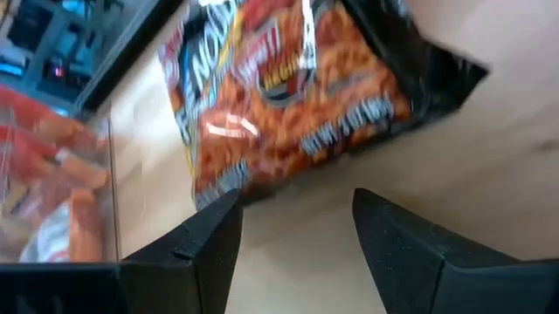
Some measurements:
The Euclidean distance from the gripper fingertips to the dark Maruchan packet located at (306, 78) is 2 inches.
